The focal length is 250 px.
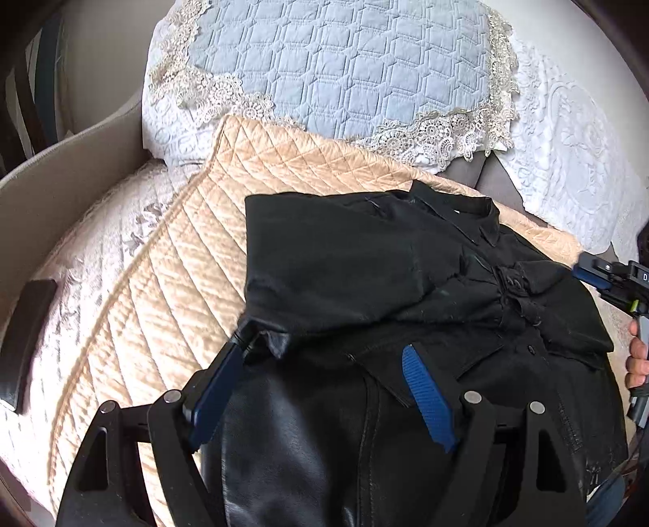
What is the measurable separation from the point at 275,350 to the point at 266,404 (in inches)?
1.38

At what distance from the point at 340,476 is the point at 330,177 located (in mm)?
377

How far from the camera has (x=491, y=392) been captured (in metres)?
0.153

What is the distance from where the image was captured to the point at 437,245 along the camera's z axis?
273 millimetres

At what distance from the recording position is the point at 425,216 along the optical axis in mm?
318

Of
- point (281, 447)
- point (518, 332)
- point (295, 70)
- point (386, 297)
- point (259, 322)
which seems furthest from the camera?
point (295, 70)

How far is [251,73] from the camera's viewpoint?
0.303 m

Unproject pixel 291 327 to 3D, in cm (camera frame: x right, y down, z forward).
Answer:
(-1.8, 3.1, 15.3)

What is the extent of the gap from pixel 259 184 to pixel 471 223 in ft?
1.086

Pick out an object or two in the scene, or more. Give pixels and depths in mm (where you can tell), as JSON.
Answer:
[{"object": "curved beige armrest", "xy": [61, 174]}, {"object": "peach quilted cover", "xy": [252, 191]}, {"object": "light blue quilted cushion", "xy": [345, 69], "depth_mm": 294}, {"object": "pale embroidered throw", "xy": [81, 260]}]

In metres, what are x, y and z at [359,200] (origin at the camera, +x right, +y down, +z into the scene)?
(0.050, -0.099, 0.308)

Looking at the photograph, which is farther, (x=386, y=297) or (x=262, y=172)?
(x=262, y=172)

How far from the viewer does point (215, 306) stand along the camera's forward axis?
0.188m

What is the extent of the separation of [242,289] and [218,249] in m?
0.057

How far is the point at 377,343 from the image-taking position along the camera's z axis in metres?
0.185

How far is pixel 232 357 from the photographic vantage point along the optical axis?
0.313 feet

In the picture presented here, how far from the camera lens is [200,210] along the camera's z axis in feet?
0.872

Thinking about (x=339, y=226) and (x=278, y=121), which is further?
(x=278, y=121)
